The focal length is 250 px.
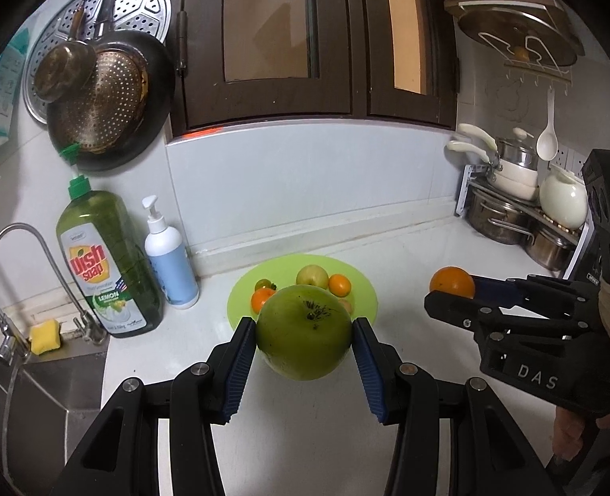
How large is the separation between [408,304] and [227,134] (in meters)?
0.395

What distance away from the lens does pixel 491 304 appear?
0.105 m

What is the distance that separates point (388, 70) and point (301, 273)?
1.667ft

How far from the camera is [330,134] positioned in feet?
1.347

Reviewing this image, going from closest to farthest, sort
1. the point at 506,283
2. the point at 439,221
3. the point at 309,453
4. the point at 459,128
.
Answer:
the point at 506,283 → the point at 309,453 → the point at 459,128 → the point at 439,221

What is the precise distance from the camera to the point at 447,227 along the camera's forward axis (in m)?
0.587

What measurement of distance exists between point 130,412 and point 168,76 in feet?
1.253

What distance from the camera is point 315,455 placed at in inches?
7.01

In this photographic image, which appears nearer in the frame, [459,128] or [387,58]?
[387,58]

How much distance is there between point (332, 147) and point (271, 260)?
23.8cm

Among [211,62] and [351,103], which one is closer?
[211,62]

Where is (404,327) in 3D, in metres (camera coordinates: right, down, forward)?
(0.144, 0.114, 0.319)

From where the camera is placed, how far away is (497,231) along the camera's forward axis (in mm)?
505

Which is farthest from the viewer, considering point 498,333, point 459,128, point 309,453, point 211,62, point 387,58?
point 459,128

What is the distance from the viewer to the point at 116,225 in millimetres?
244

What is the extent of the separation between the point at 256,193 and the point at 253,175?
34 mm

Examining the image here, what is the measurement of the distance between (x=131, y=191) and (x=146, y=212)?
1.85 inches

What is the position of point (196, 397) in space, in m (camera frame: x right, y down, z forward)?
(-0.033, 0.045, 0.058)

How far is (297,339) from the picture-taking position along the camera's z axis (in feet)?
0.321

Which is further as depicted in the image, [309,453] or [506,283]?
[309,453]

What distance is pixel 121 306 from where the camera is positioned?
0.874 feet

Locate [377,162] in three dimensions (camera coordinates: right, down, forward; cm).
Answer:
(15.1, -18.2, 47.8)

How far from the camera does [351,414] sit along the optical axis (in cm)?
21.7
